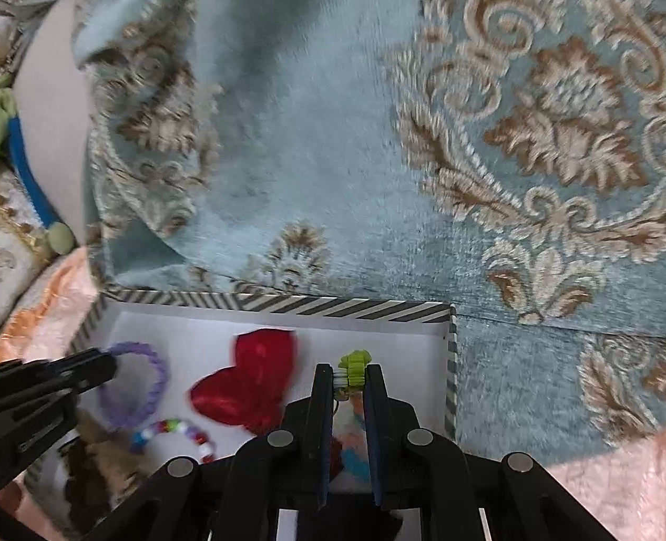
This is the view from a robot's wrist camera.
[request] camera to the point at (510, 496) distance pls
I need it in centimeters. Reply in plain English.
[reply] Around 4.6 cm.
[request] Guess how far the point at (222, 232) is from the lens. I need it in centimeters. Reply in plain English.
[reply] Estimated at 27.5 cm.
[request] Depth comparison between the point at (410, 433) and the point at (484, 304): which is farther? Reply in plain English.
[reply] The point at (484, 304) is more distant.
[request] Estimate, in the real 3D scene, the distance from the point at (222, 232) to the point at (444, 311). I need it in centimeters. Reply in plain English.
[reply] I'd say 19.6 cm.
